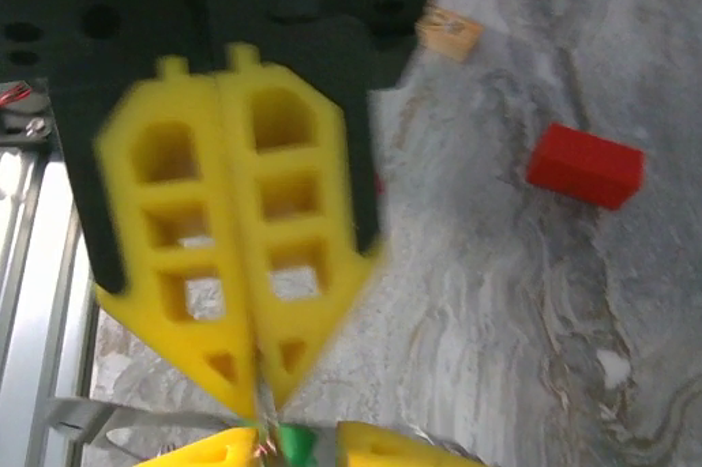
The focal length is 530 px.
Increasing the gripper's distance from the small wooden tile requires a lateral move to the left.
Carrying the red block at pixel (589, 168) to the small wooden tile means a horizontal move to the left in the frame.
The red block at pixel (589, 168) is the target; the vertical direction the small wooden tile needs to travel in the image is down.
